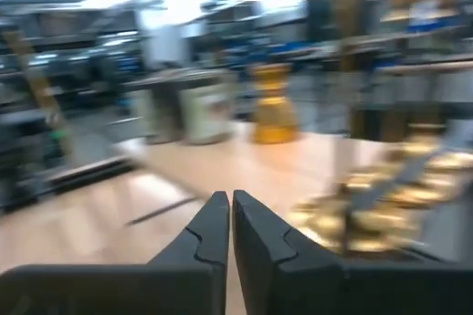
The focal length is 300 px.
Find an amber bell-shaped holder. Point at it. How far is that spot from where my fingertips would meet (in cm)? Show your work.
Where the fingertips would meet: pixel (231, 202), depth ≈ 10.9 cm
Amber bell-shaped holder: pixel (276, 122), depth ≈ 36.7 cm
Ahead = object depth - fingertip depth = 36.7 - 10.9 = 25.8 cm
Right of the fingertips ≈ 8.1 cm
Down from the fingertips ≈ -5.5 cm
Distance = sqrt(ahead^2 + right^2 + down^2) = sqrt(25.8^2 + 8.1^2 + (-5.5)^2) = 27.6 cm
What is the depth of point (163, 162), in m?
0.357
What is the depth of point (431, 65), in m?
2.059
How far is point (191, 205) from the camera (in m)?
0.556
